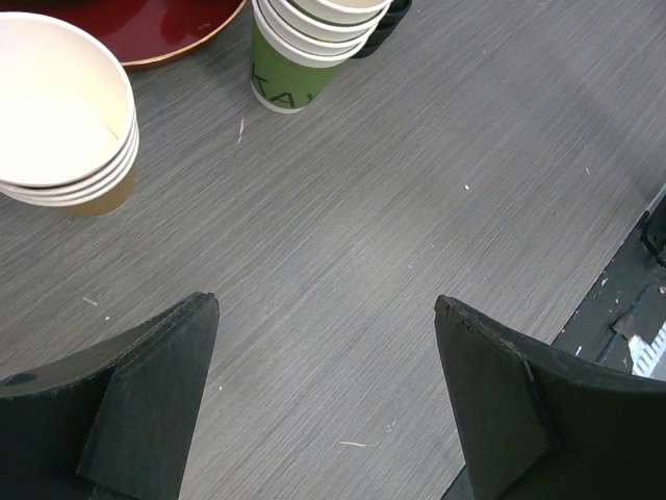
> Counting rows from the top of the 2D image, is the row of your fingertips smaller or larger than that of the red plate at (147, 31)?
Larger.
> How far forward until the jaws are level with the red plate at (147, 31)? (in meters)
Around 0.288 meters.
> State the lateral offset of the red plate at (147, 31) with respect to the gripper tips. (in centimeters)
15.5 centimeters to the left.
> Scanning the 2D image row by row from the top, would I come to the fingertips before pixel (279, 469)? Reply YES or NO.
YES.
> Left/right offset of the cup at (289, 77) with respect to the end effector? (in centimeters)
2.9 centimeters to the left.
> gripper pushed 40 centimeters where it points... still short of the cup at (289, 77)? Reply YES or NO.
NO.
